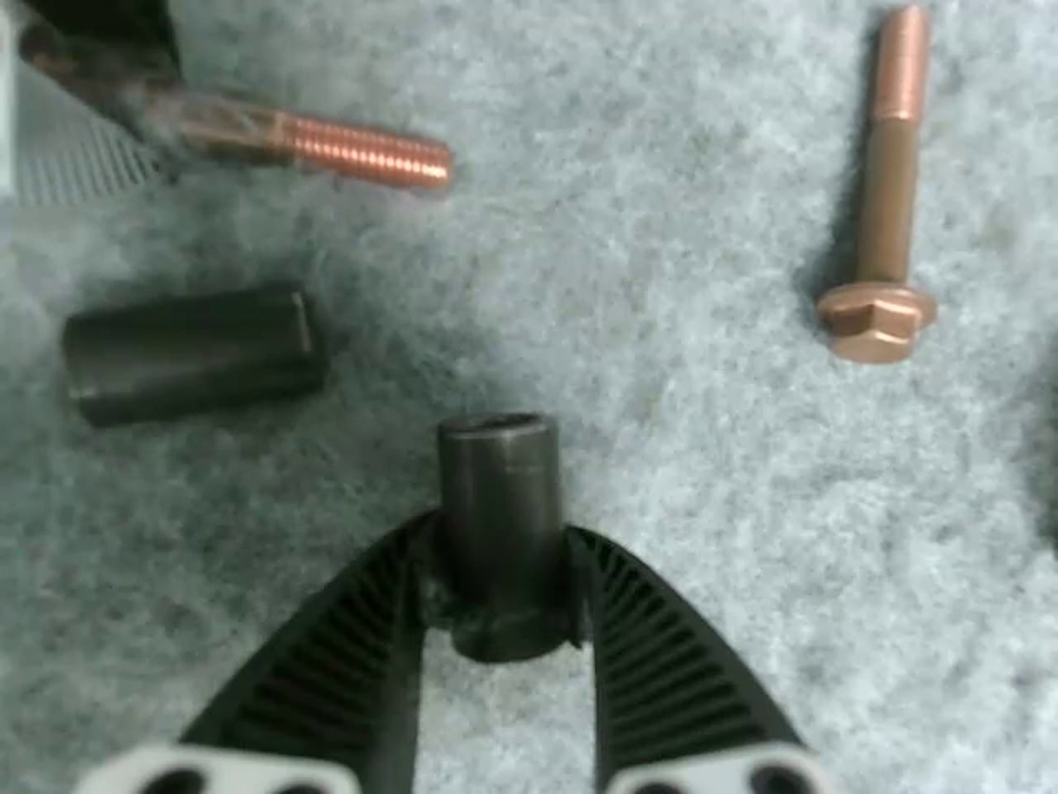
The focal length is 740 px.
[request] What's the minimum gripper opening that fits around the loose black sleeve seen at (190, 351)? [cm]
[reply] Best guess: 1.8 centimeters.
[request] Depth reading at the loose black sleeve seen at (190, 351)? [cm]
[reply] Estimated at 11.3 centimeters.
